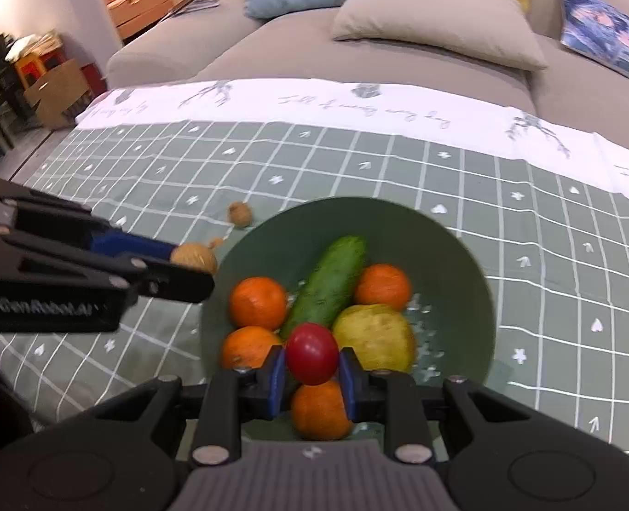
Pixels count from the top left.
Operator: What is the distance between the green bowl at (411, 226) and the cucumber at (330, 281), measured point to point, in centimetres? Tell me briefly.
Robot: Between the green bowl at (411, 226) and the cucumber at (330, 281), the distance is 7.6 centimetres.
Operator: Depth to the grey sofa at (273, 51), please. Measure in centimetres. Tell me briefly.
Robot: The z-distance from the camera to the grey sofa at (273, 51) is 67.2 centimetres.
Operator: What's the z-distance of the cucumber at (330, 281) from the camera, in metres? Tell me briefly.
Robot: The distance between the lens and the cucumber at (330, 281) is 0.258 metres.
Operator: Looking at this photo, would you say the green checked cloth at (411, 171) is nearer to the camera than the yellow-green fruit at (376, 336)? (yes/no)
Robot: no
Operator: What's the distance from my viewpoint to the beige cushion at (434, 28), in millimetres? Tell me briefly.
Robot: Measured from the camera, the beige cushion at (434, 28) is 541 millimetres away.
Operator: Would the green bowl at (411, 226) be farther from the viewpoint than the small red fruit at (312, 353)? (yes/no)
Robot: yes
